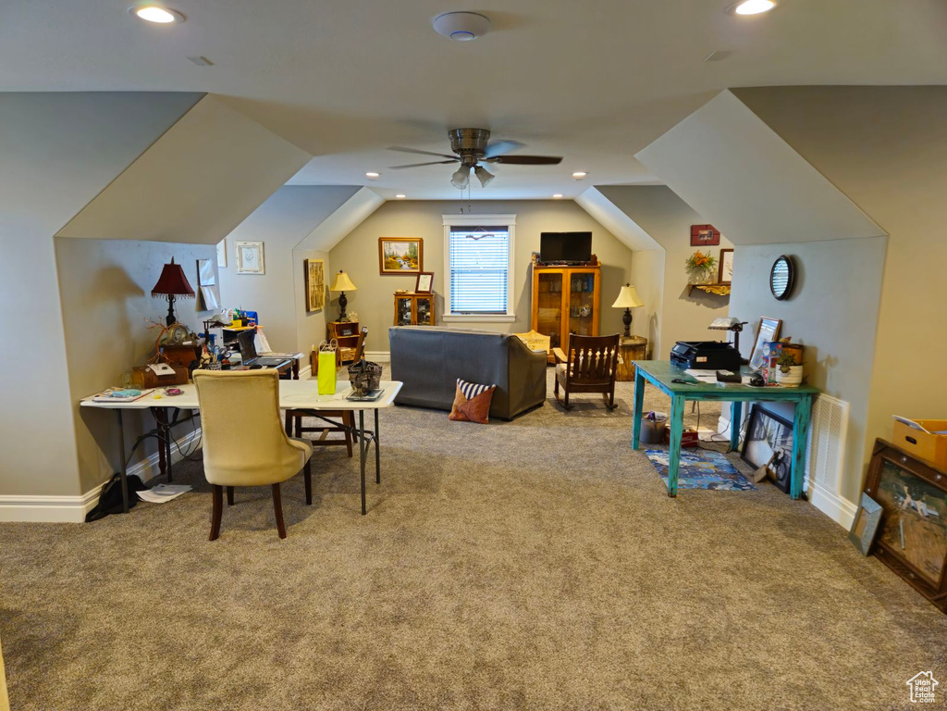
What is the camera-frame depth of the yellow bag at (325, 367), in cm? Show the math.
Edge pixels: (327, 341), (327, 395)
Actual size across the view ≈ 33.2 cm
Apparent size = 395 − 341 = 54 px
Focal length ≈ 550 px
Distance = focal length × actual size ÷ apparent size = 550 × 33.2 ÷ 54 = 338.1 cm
